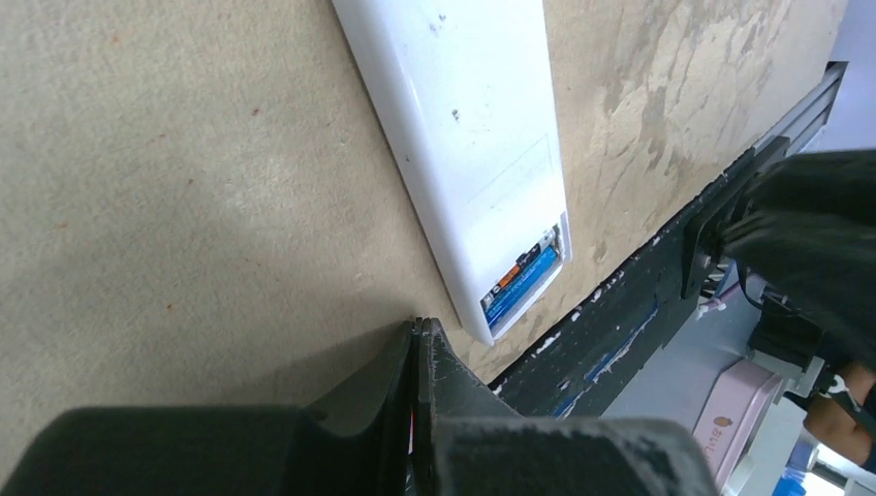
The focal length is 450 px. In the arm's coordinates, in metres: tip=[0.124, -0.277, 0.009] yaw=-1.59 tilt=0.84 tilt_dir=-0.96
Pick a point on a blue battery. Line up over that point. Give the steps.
Blue battery: at (527, 278)
Going straight down, the gripper lands at: (415, 321)
Offset right in the picture ~ 0.045 m
Offset up in the picture ~ 0.006 m
Picture right, in the arm's axes = (cos(yaw), sin(yaw)) = (cos(-1.59), sin(-1.59)) = (-0.019, -1.000)
Picture up, in the arm's axes = (-sin(yaw), cos(yaw)) = (1.000, -0.019)
Move = offset right * picture right + offset up * picture up = 0.045 * (-0.019, -1.000) + 0.006 * (1.000, -0.019) = (0.005, -0.045) m
Target = tip + move = (0.124, -0.277) + (0.005, -0.045) = (0.129, -0.322) m
Length of the move = sqrt(0.005**2 + (-0.045)**2) = 0.045 m
Lined up before moving (within 0.02 m)? 0.045 >= 0.02, so no
